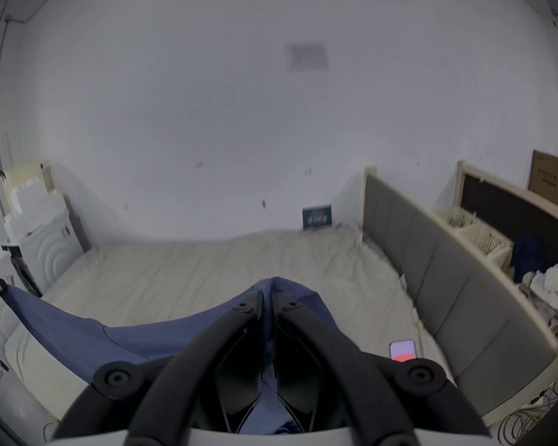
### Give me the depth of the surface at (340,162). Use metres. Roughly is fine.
~1.11 m

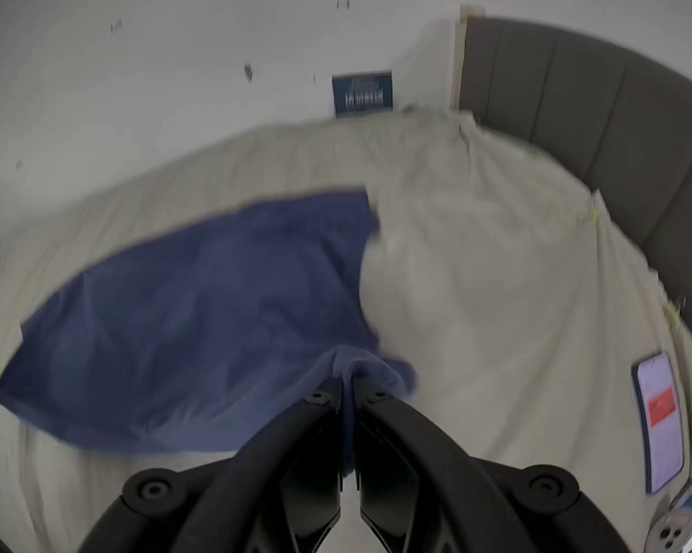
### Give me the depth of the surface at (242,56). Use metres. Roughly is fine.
~0.50 m

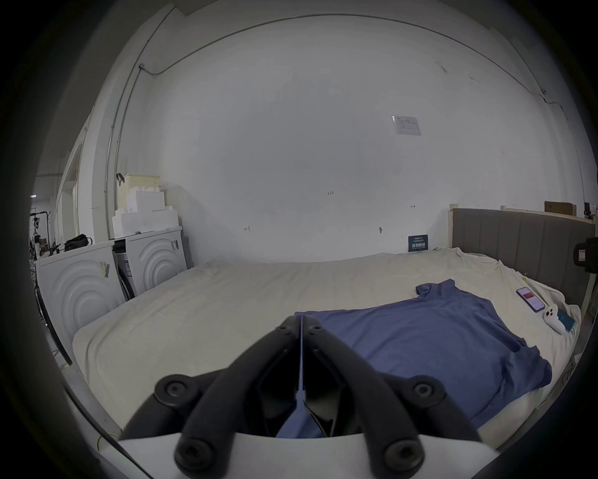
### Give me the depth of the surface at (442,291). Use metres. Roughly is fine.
~0.49 m

